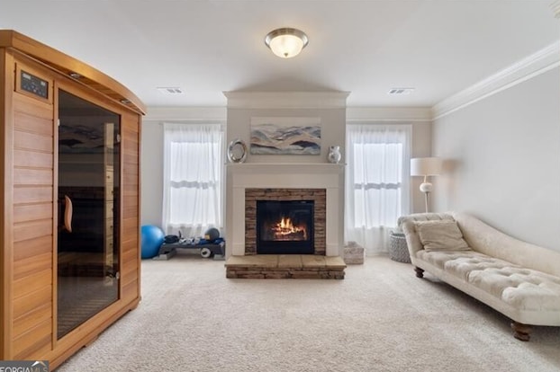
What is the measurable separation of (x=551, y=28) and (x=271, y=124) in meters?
3.03

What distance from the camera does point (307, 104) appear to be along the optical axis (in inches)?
161

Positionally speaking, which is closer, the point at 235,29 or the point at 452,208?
the point at 235,29

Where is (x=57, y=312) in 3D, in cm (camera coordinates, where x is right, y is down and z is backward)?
(-145, 82, -180)

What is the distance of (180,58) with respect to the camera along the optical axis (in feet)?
9.87

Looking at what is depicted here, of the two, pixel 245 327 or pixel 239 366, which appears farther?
pixel 245 327

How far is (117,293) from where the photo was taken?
7.98 ft

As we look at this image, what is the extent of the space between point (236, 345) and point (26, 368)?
3.97 feet

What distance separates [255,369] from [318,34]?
2673 millimetres

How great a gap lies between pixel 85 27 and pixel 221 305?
2.79 metres

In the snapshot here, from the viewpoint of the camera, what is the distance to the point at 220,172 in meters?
4.83

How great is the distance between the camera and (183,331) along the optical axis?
2.24 m

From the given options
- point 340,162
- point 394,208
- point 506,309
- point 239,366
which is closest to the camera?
point 239,366

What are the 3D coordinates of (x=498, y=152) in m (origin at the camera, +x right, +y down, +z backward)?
(2.69, -0.42, -3.41)

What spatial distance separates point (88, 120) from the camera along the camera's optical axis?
214cm

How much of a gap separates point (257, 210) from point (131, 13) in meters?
2.70

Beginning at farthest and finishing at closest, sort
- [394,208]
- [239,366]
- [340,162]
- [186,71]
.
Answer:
[394,208] > [340,162] > [186,71] > [239,366]

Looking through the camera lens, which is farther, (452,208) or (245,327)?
(452,208)

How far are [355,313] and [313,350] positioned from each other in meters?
0.76

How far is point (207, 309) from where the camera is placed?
8.66 ft

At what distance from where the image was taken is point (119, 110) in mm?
2439

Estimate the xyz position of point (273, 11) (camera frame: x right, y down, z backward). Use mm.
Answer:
(-52, -1350, -2144)

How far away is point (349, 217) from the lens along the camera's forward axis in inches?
191
